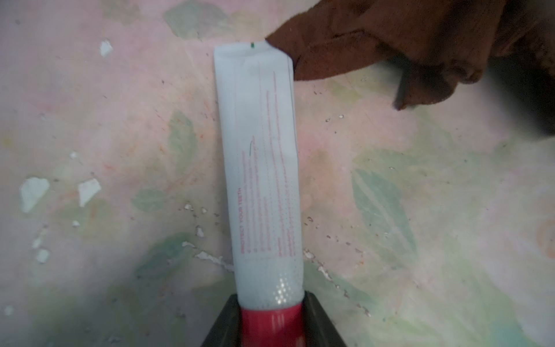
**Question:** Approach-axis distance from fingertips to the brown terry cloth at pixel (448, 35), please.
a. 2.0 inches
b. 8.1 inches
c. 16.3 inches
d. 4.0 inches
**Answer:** a.

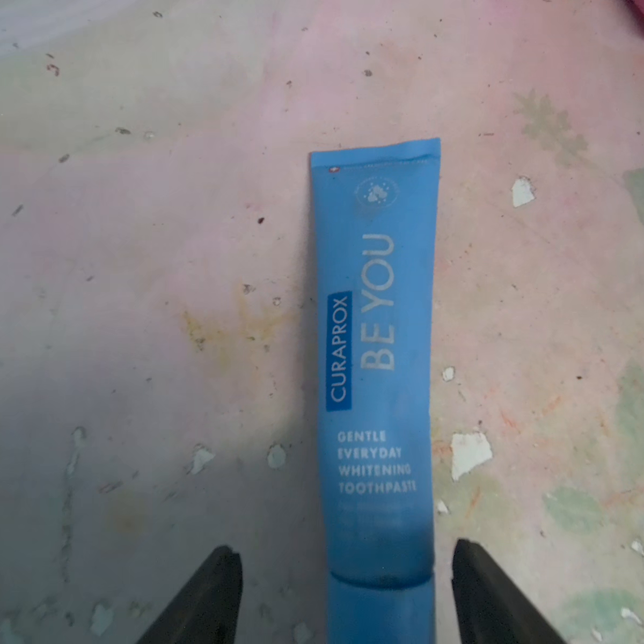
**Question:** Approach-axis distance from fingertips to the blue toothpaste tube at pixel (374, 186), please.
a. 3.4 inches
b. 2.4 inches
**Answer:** b.

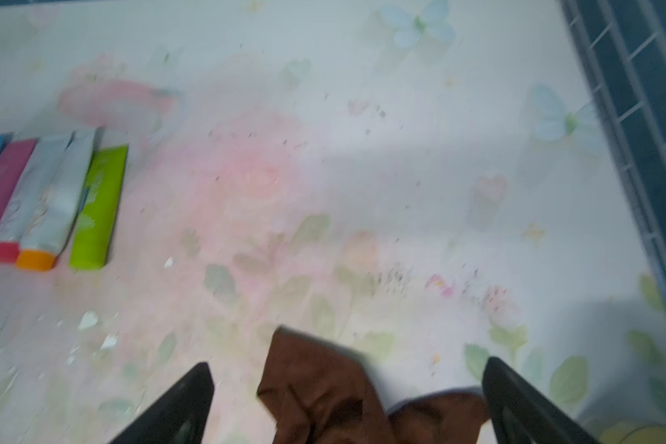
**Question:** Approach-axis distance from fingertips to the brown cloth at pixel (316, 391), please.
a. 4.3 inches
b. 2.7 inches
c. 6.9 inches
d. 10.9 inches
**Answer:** a.

